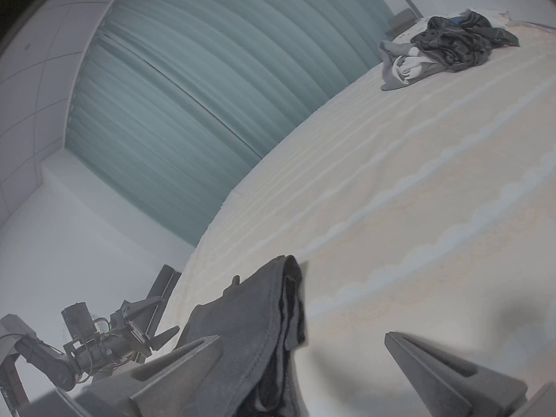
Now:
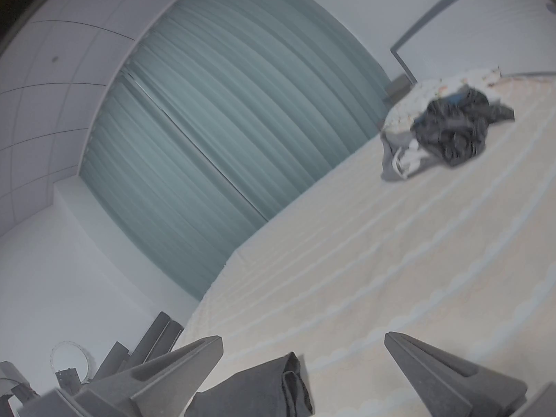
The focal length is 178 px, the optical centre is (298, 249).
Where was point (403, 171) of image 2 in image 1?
[404, 76]
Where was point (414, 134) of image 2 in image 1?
[414, 43]
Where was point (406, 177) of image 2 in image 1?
[408, 82]
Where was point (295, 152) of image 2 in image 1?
[290, 86]
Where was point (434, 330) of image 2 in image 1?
[449, 180]
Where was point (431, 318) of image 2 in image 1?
[444, 170]
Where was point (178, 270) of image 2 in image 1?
[177, 221]
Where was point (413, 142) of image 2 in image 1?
[413, 49]
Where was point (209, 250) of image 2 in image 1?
[206, 196]
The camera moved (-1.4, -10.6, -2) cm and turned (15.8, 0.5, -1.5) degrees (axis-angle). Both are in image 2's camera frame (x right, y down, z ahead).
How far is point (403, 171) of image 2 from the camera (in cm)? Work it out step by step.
Same point in image 1: (404, 76)
Lens distortion: too large to triangulate
Depth ~ 38.3 cm
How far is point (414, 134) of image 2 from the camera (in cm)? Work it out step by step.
Same point in image 1: (414, 43)
Lens distortion: too large to triangulate
Depth ~ 34.8 cm
